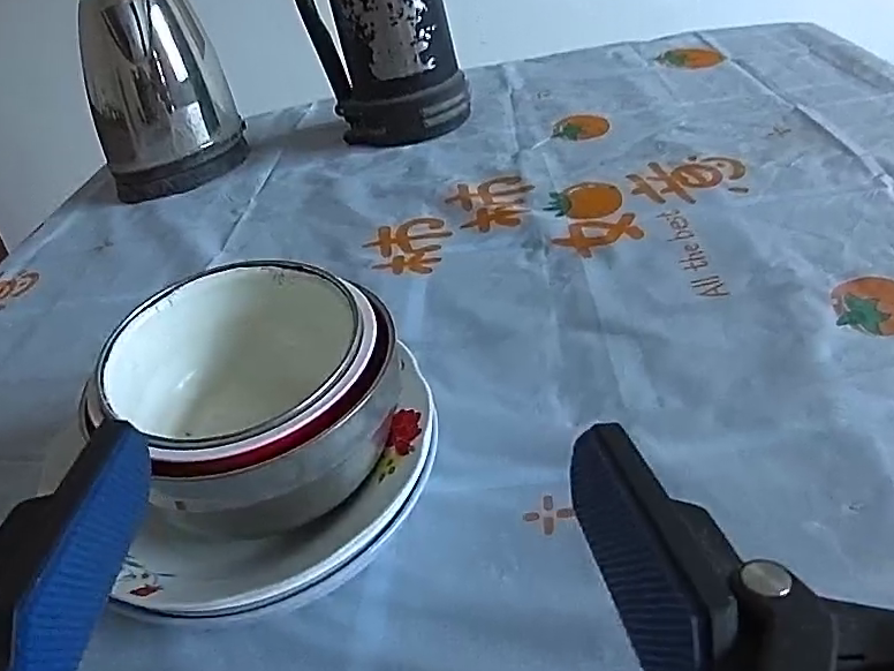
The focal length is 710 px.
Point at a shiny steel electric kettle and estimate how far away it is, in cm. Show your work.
Location: (160, 97)
Opposite edges: (87, 96), (216, 55)
Apparent span = √((216 − 87)² + (96 − 55)²) = 135 px
True span ≈ 14.7 cm
Depth = focal length × true span ÷ apparent span = 710 × 14.7 ÷ 135 = 77.3 cm
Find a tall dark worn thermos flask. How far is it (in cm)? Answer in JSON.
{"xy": [396, 76], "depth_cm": 65.3}
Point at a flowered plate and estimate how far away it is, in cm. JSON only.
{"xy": [179, 571], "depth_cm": 24.5}
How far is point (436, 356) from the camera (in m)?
0.374
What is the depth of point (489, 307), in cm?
40.4
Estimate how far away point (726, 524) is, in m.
0.229
